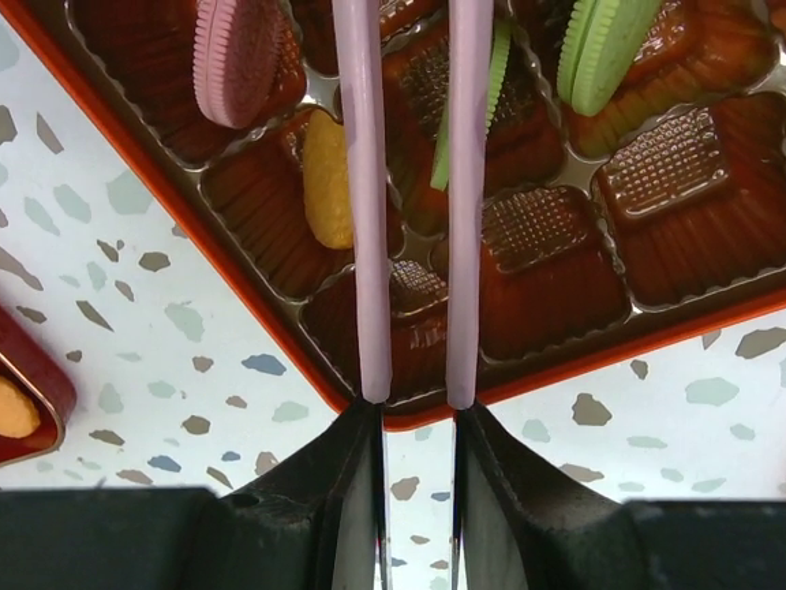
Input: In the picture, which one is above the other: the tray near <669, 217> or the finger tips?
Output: The tray near <669, 217>
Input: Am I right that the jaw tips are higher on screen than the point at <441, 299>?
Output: No
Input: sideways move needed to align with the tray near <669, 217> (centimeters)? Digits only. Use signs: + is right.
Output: 7.1
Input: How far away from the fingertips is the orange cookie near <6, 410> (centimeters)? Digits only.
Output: 23.5
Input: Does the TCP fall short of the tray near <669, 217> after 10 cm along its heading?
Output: No
